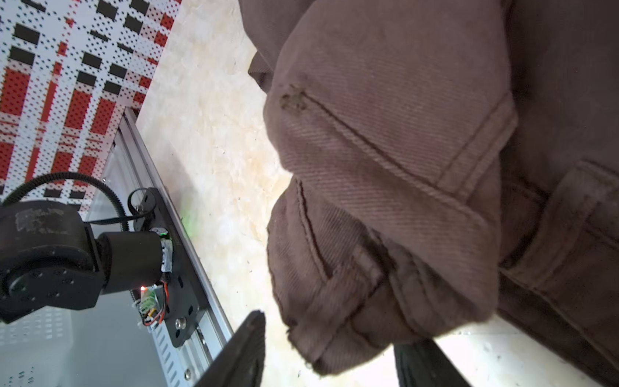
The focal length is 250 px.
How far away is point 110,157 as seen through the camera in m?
0.543

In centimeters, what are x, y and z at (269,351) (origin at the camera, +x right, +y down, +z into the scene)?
(-3.4, 12.7, 21.9)

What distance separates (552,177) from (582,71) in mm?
41

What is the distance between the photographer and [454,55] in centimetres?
7.9

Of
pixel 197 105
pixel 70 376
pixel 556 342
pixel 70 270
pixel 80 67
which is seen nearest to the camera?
pixel 556 342

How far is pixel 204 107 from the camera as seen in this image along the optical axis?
33.4cm

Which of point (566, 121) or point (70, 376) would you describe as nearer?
point (566, 121)

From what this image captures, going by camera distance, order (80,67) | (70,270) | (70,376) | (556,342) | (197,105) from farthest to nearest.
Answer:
(70,376)
(80,67)
(197,105)
(70,270)
(556,342)

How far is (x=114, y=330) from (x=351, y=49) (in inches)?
20.99

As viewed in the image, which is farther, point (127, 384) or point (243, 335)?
point (127, 384)

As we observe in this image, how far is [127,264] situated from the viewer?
0.894 ft

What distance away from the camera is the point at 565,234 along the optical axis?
9.2 centimetres

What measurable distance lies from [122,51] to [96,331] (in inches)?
18.25

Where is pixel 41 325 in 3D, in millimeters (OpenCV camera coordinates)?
(-533, 245, 536)

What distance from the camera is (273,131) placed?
87 millimetres

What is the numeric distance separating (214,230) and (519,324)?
27.4cm

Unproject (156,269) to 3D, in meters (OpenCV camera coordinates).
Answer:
(-0.172, 0.080, 0.294)

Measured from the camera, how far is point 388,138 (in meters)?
0.073

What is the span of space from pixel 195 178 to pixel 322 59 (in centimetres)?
28.7

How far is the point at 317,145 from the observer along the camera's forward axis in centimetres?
7.7

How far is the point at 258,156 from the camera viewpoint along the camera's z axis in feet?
0.843

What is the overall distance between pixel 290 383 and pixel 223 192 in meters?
0.185

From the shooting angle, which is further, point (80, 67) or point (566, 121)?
point (80, 67)
